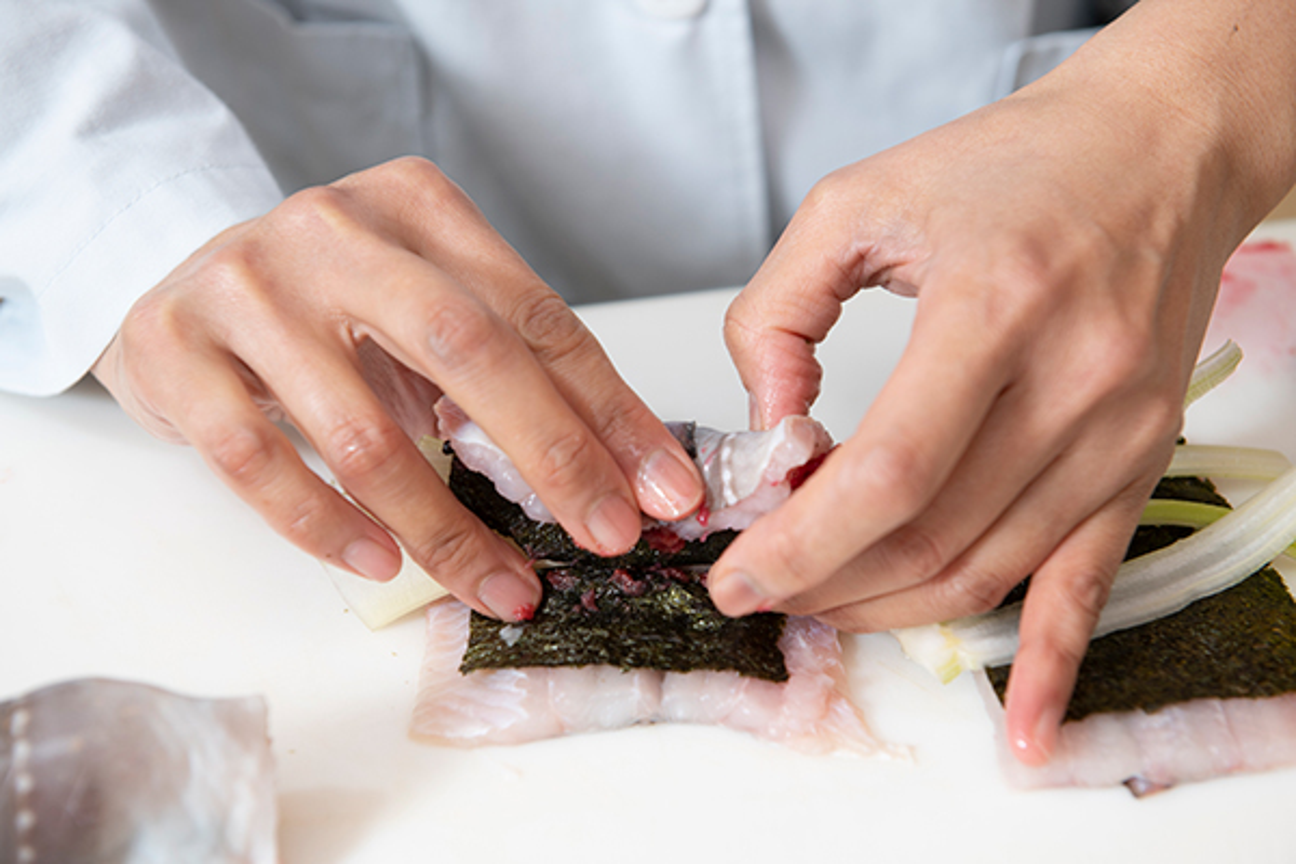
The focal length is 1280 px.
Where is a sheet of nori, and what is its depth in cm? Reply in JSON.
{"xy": [614, 605], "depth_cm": 30.6}
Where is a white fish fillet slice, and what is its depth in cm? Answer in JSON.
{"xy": [636, 696], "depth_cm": 29.4}
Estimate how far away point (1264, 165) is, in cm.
30.7
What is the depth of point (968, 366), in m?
0.243
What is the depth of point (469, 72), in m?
0.412
